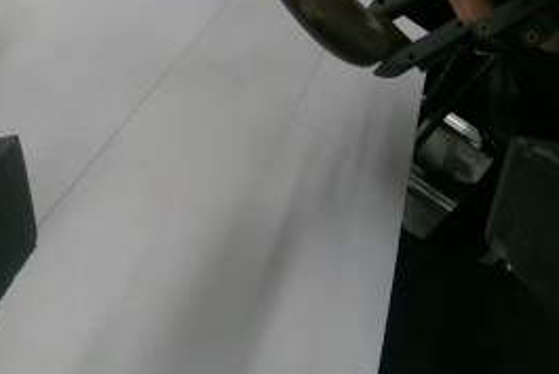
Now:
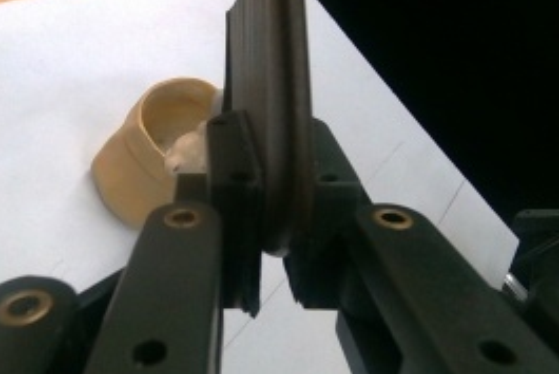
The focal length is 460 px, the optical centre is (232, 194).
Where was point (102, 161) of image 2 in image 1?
out of view
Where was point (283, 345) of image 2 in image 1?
[139, 197]
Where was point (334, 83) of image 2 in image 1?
out of view
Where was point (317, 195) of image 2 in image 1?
moved
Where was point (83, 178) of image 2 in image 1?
out of view
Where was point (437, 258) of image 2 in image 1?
on the gripper
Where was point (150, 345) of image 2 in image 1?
on the gripper
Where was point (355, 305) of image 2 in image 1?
on the gripper
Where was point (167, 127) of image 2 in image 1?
out of view
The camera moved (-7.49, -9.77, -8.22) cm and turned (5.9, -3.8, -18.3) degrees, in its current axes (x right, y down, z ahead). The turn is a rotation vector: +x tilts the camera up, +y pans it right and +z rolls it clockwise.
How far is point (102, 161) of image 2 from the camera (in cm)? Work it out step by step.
Same point in image 1: out of view, so can't triangulate
Estimated depth ≈ 29.6 cm
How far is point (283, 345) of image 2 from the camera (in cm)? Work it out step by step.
Same point in image 1: (139, 197)
Lens distortion: small
Without the rotation = (139, 197) rotated by (-5.9, 3.8, 18.3) degrees = (166, 219)
Shift in y = 219 − 345 = -126 px
Pixels from centre = 219 − 194 = 25 px
Depth = (focal length × move down − pixels from centre × move ahead) / shift = (460 × (-9.77) − 25 × (-8.22)) / (-126) = (-4494.2 − (-205.5)) / (-126) = -4288.7 / (-126) = 34.0 cm
